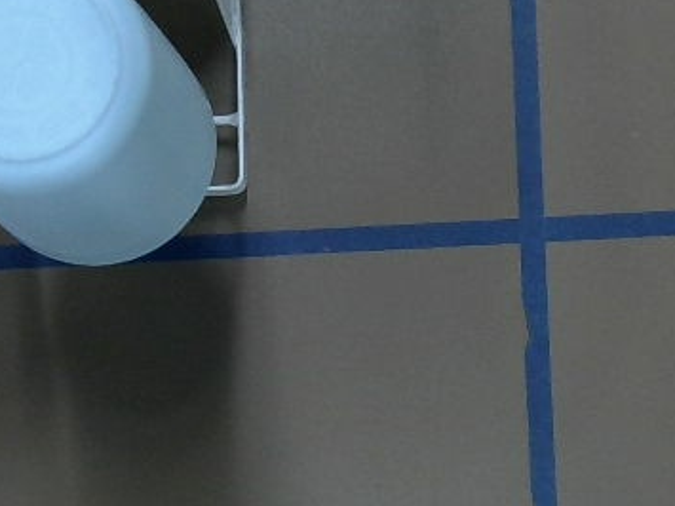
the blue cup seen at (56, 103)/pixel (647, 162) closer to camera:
blue cup seen at (56, 103)
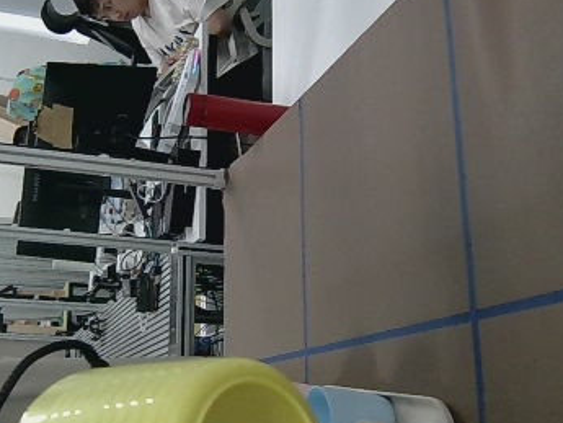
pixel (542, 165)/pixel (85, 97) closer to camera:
pixel (542, 165)
